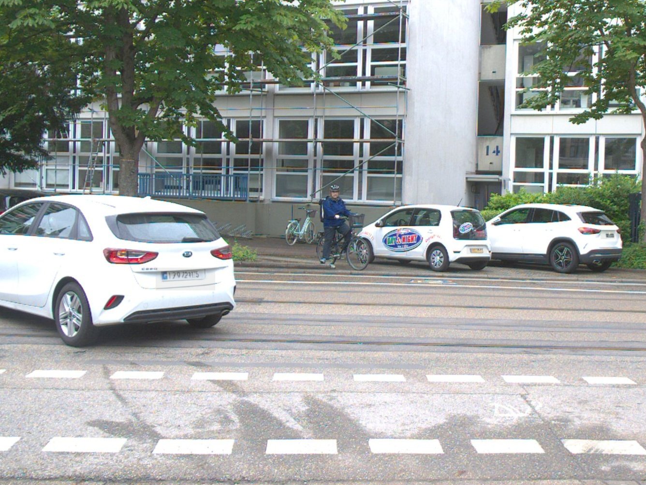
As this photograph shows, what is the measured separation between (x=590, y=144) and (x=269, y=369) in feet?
85.5

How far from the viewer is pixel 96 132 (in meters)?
34.2

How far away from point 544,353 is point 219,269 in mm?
3536

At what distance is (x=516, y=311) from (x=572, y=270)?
7774 millimetres

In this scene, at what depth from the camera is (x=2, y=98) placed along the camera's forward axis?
2137 cm

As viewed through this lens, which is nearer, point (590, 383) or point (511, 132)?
point (590, 383)

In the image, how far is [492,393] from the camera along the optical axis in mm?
6546

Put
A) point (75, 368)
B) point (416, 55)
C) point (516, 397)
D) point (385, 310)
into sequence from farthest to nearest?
point (416, 55), point (385, 310), point (75, 368), point (516, 397)

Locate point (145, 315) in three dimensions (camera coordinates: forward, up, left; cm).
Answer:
(761, -66, 169)

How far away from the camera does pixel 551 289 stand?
1426 centimetres

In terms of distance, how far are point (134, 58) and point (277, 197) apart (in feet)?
32.3

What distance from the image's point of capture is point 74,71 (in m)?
23.6

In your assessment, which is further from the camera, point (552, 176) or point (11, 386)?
point (552, 176)

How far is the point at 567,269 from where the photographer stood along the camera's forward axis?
18.2 metres

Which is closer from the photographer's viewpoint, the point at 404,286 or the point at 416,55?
the point at 404,286

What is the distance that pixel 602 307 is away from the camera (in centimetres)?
1180

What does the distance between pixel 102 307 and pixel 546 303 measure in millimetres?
7242

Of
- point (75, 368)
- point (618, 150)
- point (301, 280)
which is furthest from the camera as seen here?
point (618, 150)

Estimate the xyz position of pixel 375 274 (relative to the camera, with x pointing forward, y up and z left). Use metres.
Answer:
(16.64, -0.65, -1.12)

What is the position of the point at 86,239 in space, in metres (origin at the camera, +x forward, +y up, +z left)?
(8.16, 0.03, 2.40)

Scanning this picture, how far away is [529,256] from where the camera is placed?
62.2 feet

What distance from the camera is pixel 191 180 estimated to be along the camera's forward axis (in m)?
30.4

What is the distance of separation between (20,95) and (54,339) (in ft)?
50.3
